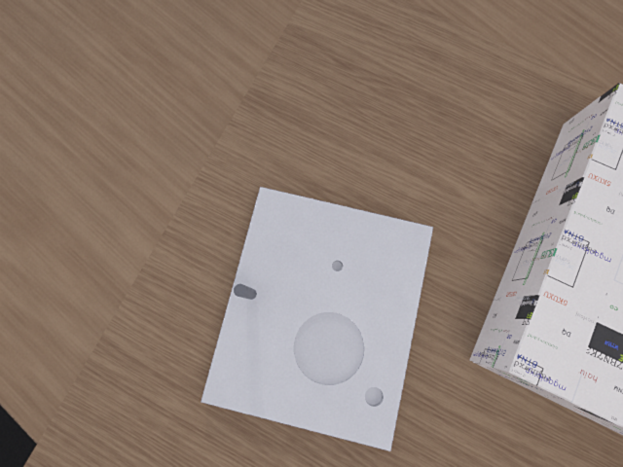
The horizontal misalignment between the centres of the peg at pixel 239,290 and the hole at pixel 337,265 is 6cm.
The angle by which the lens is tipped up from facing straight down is 11°.
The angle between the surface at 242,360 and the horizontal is 0°.
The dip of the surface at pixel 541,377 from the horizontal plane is 0°.
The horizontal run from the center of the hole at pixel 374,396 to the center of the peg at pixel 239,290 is 10cm.
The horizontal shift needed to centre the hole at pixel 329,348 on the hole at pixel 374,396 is 4cm.
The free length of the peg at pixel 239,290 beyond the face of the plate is 4cm.
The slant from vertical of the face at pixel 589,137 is 0°.
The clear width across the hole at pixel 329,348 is 5cm.
